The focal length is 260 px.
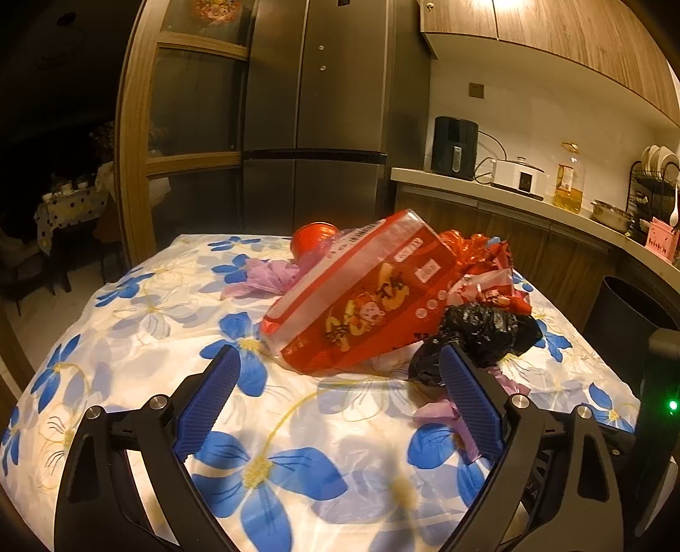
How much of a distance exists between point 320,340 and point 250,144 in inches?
45.71

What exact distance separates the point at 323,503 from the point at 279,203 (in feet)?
3.613

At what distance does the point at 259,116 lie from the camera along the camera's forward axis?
3.203ft

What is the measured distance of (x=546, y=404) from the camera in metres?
0.168

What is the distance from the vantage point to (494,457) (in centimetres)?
5.5

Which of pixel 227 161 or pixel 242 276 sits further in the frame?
pixel 227 161

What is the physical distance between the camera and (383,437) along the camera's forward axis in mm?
151

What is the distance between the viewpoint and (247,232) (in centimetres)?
125.0

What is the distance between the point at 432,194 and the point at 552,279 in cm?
56.6

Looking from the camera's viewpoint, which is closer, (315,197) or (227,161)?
(315,197)

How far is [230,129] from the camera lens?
1098mm

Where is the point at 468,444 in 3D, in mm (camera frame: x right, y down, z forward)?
(89, 114, 137)

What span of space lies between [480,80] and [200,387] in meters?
1.653

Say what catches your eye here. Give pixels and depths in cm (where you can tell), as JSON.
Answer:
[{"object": "white blue-flowered cloth", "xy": [140, 314], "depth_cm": 22.8}, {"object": "red round container", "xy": [312, 239]}]

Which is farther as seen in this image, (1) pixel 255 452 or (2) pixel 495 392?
(1) pixel 255 452

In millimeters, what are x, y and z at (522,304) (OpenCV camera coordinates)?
(144, 21, 170)

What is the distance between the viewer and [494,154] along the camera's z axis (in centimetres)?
109.7

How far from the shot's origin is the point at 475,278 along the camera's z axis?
0.201 m
